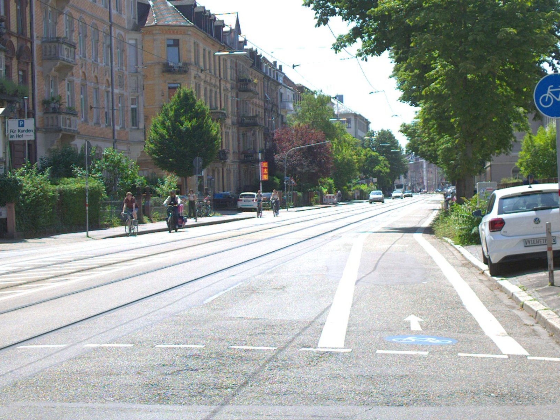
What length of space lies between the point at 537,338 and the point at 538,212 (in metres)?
7.29

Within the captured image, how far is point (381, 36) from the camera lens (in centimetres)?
5061

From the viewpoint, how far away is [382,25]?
5038 centimetres

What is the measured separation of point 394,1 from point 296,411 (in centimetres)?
3571

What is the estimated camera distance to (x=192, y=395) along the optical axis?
29.9 feet

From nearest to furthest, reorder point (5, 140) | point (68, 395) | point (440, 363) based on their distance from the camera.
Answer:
point (68, 395) < point (440, 363) < point (5, 140)

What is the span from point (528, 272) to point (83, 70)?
53.0 meters

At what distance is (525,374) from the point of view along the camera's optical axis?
10.3 m

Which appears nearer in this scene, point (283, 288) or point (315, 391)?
point (315, 391)

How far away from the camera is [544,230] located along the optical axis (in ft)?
65.3

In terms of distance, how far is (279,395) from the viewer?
916cm

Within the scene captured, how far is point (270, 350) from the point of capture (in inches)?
457

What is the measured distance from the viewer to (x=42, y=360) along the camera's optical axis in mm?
11148

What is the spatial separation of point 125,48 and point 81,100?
9.11m

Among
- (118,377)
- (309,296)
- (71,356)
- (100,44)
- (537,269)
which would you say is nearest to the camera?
(118,377)

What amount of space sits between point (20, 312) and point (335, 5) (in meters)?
31.5

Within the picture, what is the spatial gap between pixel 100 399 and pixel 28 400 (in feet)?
1.77

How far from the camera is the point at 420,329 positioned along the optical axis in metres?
13.4

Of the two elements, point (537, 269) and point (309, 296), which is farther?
point (537, 269)

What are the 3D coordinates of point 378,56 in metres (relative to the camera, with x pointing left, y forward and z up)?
(-4.19, 51.15, 6.49)

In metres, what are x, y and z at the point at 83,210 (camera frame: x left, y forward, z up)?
(8.12, 49.31, -0.01)

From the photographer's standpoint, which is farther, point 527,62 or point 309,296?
point 527,62

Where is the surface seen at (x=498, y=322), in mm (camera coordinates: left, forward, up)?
(-2577, 14168, -1311)
